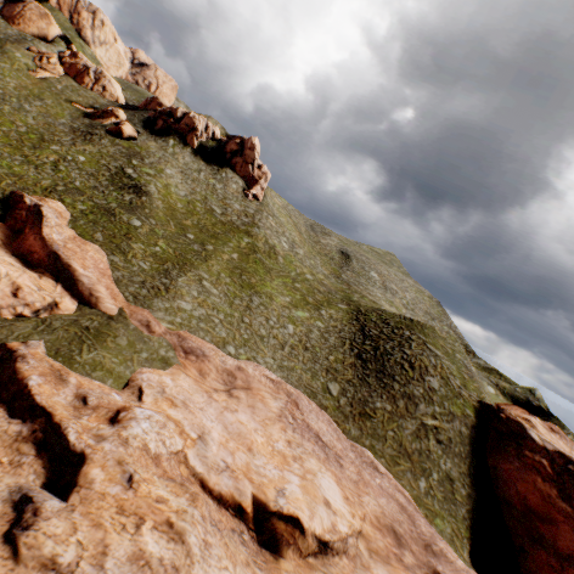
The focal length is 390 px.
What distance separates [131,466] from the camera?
16832 millimetres

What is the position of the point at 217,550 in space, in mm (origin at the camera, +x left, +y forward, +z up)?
(2631, 15347, -9648)

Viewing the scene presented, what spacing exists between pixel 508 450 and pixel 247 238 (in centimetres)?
3620

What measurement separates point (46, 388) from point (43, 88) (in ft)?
195

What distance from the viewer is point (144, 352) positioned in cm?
2749

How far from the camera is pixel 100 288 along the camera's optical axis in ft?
96.7

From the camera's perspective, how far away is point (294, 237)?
66713 millimetres

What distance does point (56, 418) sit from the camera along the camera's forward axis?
17.9 metres

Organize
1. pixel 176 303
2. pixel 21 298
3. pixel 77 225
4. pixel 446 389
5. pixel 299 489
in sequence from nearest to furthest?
pixel 299 489, pixel 21 298, pixel 176 303, pixel 77 225, pixel 446 389

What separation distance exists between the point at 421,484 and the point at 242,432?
657 inches

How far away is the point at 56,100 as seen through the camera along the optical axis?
57.4 metres

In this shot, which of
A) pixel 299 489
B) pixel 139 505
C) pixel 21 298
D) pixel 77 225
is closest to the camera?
pixel 139 505

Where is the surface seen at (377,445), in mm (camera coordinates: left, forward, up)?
(-7239, 33262, -12630)

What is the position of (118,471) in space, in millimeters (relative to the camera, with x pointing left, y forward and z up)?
(6821, 16206, -7340)

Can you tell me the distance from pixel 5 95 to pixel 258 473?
60548 millimetres

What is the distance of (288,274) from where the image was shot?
52.0 meters

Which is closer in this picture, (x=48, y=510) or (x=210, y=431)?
(x=48, y=510)

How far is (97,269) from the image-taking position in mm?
31793

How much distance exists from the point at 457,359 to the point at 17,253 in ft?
147

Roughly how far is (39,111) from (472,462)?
2670 inches

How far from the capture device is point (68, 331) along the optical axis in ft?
85.0

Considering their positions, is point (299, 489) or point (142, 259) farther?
point (142, 259)
